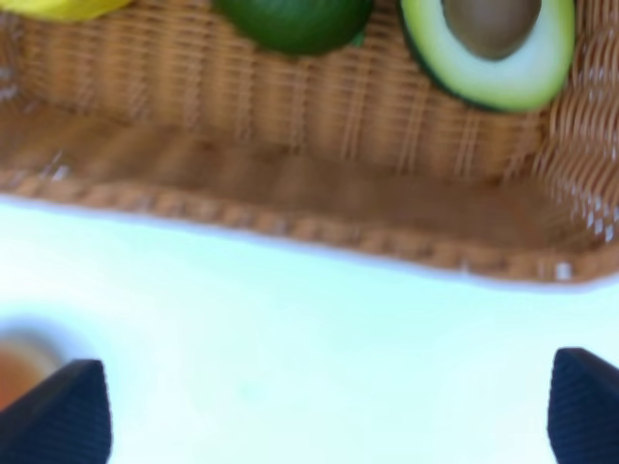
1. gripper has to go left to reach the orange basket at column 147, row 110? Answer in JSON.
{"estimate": true}
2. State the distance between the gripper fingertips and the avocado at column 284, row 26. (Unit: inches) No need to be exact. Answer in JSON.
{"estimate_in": 6}
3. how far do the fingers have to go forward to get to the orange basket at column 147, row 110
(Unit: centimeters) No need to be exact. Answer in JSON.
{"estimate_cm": 19}
